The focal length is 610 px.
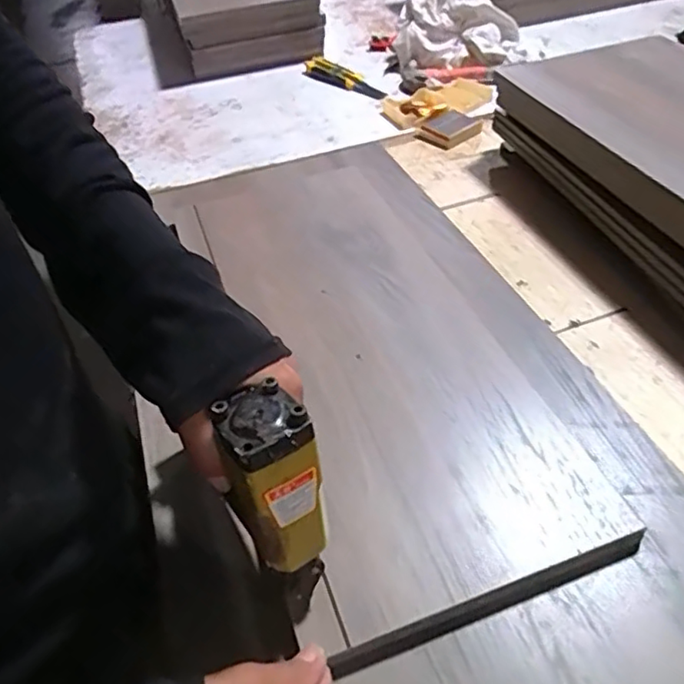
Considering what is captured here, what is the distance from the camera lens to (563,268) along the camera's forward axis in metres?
0.64

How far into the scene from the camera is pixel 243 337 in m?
0.33

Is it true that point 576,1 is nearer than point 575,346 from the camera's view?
No

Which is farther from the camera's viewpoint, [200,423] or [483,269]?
[483,269]

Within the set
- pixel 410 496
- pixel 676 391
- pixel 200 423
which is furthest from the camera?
pixel 676 391

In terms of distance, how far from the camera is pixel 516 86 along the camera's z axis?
2.299ft

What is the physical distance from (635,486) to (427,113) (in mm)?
604

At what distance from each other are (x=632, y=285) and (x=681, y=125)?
0.16 m

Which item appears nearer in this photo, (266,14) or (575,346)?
(575,346)

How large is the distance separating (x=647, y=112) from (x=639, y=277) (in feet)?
0.59

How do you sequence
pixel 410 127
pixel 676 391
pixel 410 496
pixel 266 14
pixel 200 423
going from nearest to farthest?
pixel 200 423 → pixel 410 496 → pixel 676 391 → pixel 410 127 → pixel 266 14

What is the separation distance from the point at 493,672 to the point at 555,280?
0.39 meters

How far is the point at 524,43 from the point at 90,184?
0.85 m

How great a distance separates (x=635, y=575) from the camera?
15.56 inches

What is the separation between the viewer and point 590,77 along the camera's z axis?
703 mm

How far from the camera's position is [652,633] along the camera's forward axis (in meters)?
0.37

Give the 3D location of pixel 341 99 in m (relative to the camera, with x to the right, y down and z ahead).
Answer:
(-0.001, -0.375, 0.946)

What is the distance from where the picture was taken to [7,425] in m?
0.29

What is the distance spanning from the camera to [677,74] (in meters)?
0.68

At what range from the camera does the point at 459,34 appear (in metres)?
0.95

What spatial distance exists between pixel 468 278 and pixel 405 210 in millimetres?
133

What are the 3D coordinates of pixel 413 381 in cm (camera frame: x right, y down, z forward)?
(6.0, 3.3, 50.9)

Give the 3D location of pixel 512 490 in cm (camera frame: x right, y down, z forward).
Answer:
(11.9, 10.4, 42.8)
